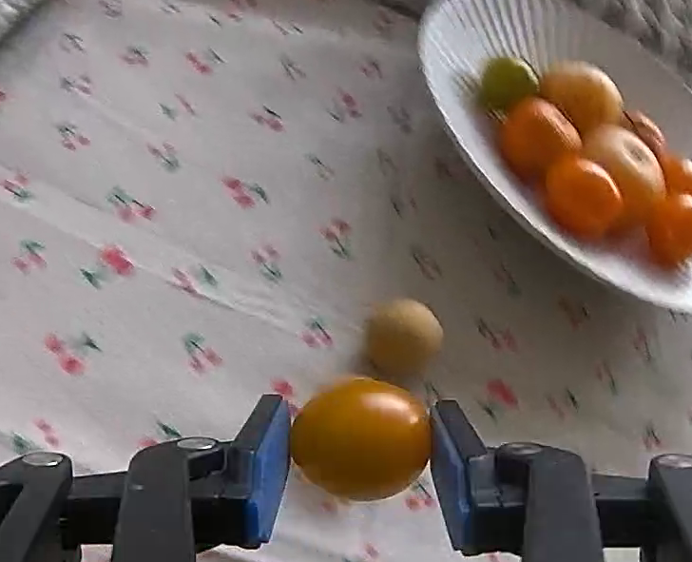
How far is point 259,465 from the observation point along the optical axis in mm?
113

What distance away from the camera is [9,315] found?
0.215 m

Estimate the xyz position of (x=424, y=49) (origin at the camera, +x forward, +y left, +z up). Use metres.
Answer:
(0.303, -0.035, 0.102)

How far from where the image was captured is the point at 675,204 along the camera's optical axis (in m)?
0.302

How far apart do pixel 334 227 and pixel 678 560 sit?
8.78 inches

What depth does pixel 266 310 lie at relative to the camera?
0.253 metres

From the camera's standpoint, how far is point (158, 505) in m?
0.086

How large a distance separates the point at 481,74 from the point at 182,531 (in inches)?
11.36

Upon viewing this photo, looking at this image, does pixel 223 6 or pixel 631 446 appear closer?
pixel 631 446

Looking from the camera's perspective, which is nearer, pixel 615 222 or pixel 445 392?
pixel 445 392

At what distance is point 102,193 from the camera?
0.254 meters

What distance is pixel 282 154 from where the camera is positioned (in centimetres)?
29.8

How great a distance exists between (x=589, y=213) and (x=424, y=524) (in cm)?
14.9

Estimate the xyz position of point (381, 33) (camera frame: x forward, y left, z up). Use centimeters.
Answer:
(37.2, -1.9, 13.5)

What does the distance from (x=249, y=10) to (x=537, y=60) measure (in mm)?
160

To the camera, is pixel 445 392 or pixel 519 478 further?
pixel 445 392

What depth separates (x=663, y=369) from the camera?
307 millimetres

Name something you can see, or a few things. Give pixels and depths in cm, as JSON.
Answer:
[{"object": "orange-yellow fruit", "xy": [361, 436], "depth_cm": 14.6}]
